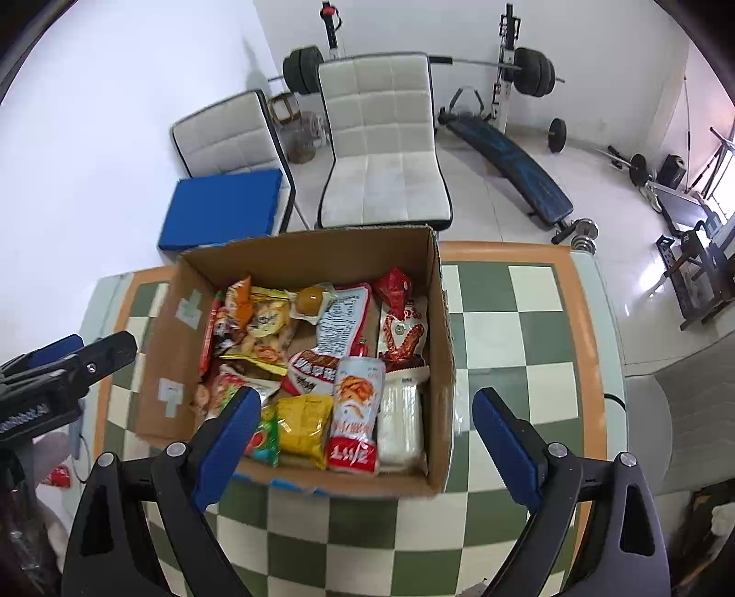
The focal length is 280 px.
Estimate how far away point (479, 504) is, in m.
0.240
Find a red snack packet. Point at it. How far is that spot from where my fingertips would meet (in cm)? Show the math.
Where the fingertips would meet: pixel (371, 388), depth ≈ 12.9 cm
Red snack packet: pixel (394, 287), depth ≈ 31.9 cm
Ahead = object depth - fingertip depth = 31.9 - 12.9 = 19.0 cm
Right of the fingertips ≈ 2.8 cm
Down from the fingertips ≈ -6.2 cm
Straight-line distance = √(ahead² + right² + down²) = √(19.0² + 2.8² + (-6.2)²) = 20.2 cm
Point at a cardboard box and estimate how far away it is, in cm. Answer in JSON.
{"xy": [297, 260], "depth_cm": 33.4}
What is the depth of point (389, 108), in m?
0.814
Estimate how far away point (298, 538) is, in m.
0.239
